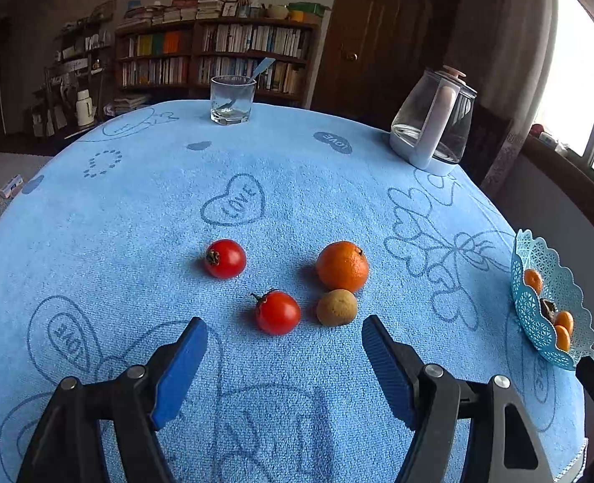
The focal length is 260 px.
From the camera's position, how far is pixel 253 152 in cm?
31.0

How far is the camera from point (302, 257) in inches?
8.13

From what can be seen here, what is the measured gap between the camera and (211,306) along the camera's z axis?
15.7cm

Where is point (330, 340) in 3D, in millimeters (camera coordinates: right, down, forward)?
(22, 65, 158)

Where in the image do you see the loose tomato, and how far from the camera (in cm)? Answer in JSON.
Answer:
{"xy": [278, 313], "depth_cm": 14.5}

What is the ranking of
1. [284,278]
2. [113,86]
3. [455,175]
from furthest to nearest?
[113,86] → [455,175] → [284,278]

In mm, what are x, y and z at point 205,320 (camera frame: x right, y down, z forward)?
(-57, 50, 149)

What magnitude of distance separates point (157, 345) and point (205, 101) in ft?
1.594

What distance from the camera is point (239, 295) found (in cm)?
16.9

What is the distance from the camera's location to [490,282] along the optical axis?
0.776ft

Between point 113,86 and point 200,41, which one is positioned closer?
point 200,41

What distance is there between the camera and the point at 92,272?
0.479 ft

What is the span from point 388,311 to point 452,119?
38.5cm

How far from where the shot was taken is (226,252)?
165 millimetres

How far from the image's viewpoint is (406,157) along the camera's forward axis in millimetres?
416

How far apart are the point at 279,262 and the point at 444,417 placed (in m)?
0.162

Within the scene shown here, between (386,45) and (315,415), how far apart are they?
196.8 centimetres

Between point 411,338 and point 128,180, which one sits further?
point 128,180
